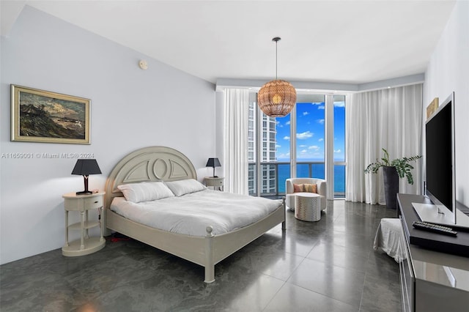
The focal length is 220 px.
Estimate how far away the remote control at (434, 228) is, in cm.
131.9
